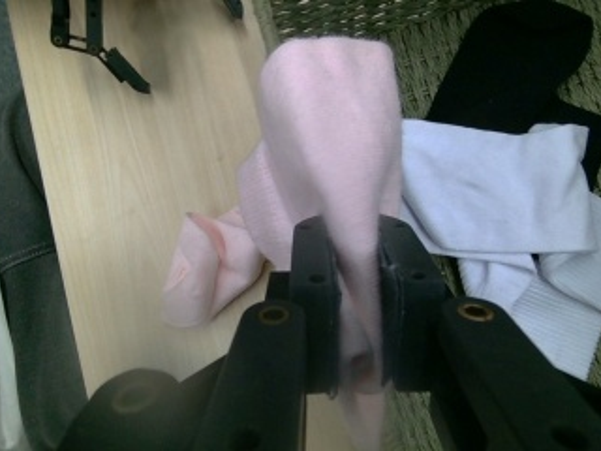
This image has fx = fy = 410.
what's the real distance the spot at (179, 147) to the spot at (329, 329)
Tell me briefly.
About 282mm apart.

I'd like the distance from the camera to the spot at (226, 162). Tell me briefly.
It's roughly 320mm from the lens.

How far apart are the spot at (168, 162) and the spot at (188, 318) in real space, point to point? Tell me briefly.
That's roughly 125mm.

